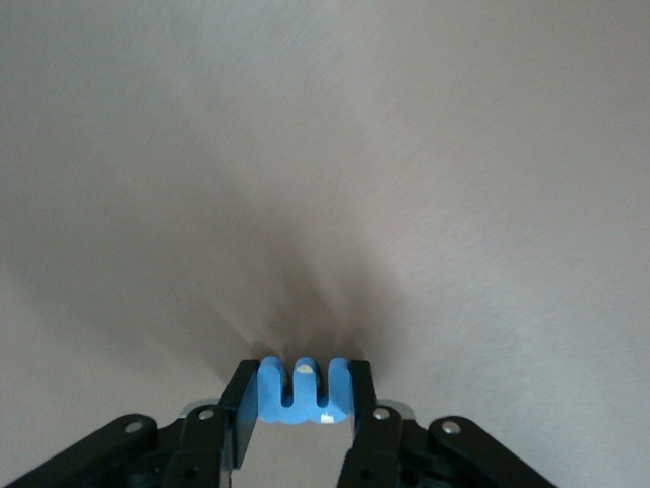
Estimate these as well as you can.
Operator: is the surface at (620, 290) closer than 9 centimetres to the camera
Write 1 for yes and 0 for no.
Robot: 0
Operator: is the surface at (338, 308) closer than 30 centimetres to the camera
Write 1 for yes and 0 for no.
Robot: 1
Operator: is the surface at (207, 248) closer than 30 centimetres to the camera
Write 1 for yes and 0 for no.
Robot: 1
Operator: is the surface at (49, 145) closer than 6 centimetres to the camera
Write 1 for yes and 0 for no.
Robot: 0
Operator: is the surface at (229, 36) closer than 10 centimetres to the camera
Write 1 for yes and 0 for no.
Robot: 0
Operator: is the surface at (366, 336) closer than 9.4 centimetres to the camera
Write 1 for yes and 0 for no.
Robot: 0
